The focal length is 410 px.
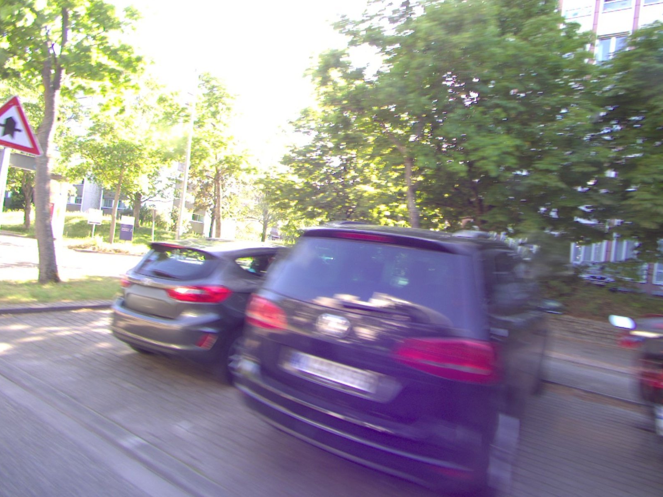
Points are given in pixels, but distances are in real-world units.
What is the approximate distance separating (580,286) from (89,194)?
6835 cm

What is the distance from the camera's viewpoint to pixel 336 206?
1588 cm

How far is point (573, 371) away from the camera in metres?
6.24

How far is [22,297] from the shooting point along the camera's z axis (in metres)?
6.95

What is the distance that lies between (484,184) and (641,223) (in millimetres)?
4152

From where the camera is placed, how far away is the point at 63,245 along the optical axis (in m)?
25.8

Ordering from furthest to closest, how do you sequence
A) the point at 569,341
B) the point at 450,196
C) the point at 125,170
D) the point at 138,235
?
1. the point at 138,235
2. the point at 125,170
3. the point at 450,196
4. the point at 569,341

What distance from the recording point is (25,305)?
658cm

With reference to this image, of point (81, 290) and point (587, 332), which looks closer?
point (81, 290)

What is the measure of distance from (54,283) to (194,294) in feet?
20.7

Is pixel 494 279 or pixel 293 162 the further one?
pixel 293 162

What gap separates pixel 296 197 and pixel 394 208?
3.91 metres

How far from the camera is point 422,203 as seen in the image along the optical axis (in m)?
13.2

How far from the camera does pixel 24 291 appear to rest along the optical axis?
7.45 m

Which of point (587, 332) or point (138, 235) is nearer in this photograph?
point (587, 332)

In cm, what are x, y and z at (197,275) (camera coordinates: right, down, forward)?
(-135, 26, 419)

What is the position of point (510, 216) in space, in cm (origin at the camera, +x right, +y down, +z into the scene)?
(496, -85, 1112)

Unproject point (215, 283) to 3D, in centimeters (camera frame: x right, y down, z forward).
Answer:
(-116, 34, 415)

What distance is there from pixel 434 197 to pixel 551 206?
3.54 metres

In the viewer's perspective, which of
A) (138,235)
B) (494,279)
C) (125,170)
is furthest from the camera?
(138,235)

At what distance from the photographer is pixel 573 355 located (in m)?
7.68

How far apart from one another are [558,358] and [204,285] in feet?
20.4

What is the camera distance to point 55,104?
28.2ft
